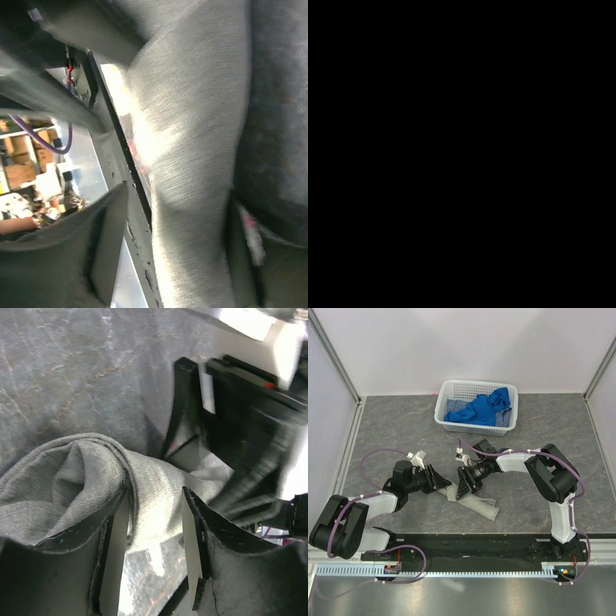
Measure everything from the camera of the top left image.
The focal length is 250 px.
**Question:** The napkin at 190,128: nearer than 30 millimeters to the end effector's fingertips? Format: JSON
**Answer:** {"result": false}

